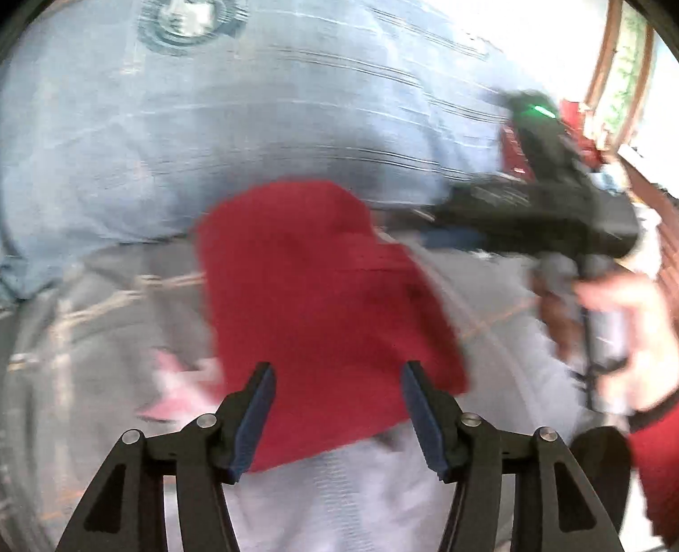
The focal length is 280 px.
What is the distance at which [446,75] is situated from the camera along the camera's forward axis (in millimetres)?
422

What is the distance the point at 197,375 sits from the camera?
225mm

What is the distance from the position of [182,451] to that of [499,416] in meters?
0.326

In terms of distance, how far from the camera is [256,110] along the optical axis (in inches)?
13.39

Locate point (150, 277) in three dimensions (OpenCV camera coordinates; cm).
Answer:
(-23.6, -0.2, 29.3)

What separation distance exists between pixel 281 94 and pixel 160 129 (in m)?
0.180

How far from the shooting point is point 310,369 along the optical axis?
0.636 feet

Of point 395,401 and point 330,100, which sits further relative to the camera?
point 330,100

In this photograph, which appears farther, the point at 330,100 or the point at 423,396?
the point at 330,100

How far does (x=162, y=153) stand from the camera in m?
0.297

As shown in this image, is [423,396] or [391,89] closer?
[423,396]

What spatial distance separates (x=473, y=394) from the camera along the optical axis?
0.271 meters

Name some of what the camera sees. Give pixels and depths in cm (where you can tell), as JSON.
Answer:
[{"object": "grey bedsheet", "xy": [110, 348], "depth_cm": 21.3}, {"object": "red cloth", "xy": [317, 312]}]

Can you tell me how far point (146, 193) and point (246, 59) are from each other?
239mm

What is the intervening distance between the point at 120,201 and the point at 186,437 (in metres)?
0.376

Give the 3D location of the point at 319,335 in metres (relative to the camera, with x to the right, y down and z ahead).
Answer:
(-0.016, 0.046, 0.214)

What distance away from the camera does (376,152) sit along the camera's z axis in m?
0.452

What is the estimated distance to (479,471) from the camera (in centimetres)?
5.1
